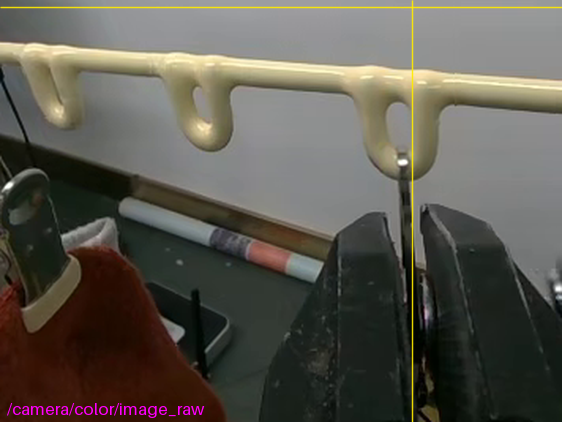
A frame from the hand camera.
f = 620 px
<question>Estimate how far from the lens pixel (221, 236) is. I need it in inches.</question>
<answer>around 47.7 inches</answer>
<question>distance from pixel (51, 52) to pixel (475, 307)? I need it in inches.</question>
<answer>around 4.3 inches</answer>
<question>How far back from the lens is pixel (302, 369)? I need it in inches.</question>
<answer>around 2.7 inches</answer>
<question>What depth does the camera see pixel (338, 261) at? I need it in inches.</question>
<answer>around 3.2 inches</answer>
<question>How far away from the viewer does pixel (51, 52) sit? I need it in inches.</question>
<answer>around 5.5 inches</answer>
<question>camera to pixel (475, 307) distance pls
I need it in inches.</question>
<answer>around 2.7 inches</answer>
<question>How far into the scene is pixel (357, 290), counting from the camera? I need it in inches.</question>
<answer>around 2.9 inches</answer>
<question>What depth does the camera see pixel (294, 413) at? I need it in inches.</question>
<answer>around 2.5 inches</answer>
